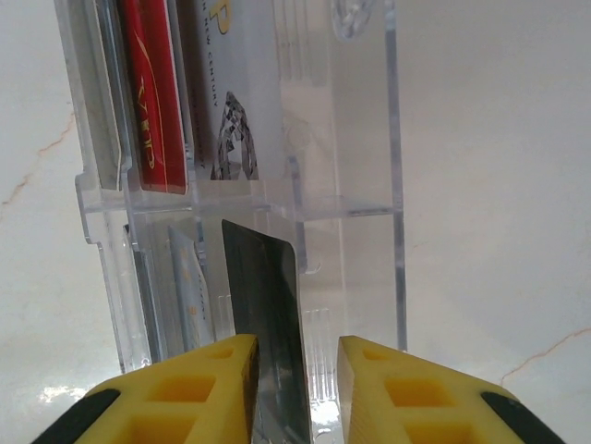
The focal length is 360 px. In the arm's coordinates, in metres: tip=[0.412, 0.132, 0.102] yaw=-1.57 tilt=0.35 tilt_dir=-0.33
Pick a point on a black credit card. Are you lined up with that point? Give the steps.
Black credit card: pixel (263, 296)
Where the gripper would land: (298, 351)
Offset right in the image ≈ -0.009 m
Offset up in the image ≈ 0.014 m
Image right, in the arm's axes = (cos(yaw), sin(yaw)) = (cos(-1.57), sin(-1.57)) = (0.001, -1.000)
Image up, in the arm's axes = (-sin(yaw), cos(yaw)) = (1.000, 0.001)
Move = offset right × image right + offset up × image up = -0.009 × (0.001, -1.000) + 0.014 × (1.000, 0.001) = (0.014, 0.009) m
New position = tip + move = (0.412, 0.132) + (0.014, 0.009) = (0.426, 0.141) m
Length of the move = √(0.014² + 0.009²) = 0.017 m
Lined up (within 0.02 m)? 0.017 < 0.02, so yes
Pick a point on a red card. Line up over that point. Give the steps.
Red card: pixel (155, 92)
Where the gripper would land: (298, 351)
Offset right in the image ≈ -0.040 m
Offset up in the image ≈ 0.069 m
Image right, in the arm's axes = (cos(yaw), sin(yaw)) = (cos(-1.57), sin(-1.57)) = (0.001, -1.000)
Image up, in the arm's axes = (-sin(yaw), cos(yaw)) = (1.000, 0.001)
Move = offset right × image right + offset up × image up = -0.040 × (0.001, -1.000) + 0.069 × (1.000, 0.001) = (0.069, 0.040) m
New position = tip + move = (0.412, 0.132) + (0.069, 0.040) = (0.481, 0.172) m
Length of the move = √(0.069² + 0.040²) = 0.080 m
Lined up before the move (within 0.02 m)? 0.080 ≥ 0.02, so no
